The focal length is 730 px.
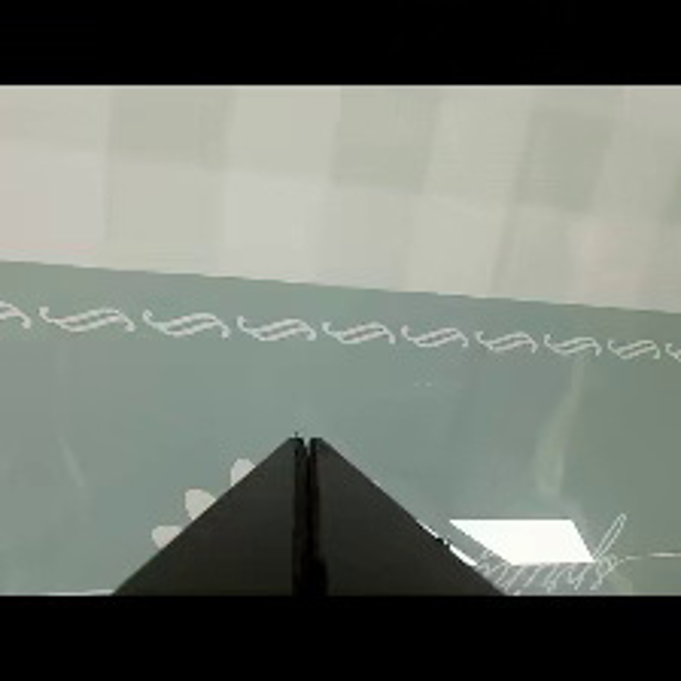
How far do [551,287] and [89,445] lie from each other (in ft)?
0.660

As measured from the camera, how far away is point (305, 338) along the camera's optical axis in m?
0.287

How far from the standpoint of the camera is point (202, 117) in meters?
0.247

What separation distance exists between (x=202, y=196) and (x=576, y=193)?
0.155 m

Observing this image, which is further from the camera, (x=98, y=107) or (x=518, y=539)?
(x=518, y=539)

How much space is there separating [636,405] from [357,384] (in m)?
0.149

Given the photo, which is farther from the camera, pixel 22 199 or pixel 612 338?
pixel 612 338

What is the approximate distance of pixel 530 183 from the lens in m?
0.294

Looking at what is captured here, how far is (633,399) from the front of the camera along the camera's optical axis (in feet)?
1.155

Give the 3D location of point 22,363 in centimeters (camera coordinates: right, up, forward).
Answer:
(-10.3, -0.4, 25.6)

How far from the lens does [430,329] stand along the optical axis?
304mm

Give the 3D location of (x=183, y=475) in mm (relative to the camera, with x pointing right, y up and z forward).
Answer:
(-53, -49, 290)

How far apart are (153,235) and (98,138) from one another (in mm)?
37

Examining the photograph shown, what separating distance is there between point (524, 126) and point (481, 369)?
10.2cm

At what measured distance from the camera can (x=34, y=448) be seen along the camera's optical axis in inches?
10.52

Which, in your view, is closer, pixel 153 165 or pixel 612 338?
pixel 153 165

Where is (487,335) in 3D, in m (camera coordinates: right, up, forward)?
(0.073, 0.007, 0.314)

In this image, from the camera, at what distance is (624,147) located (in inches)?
11.86

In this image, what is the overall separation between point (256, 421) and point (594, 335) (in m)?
0.159

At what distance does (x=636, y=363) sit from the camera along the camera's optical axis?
34.5 centimetres

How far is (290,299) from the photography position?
280 millimetres
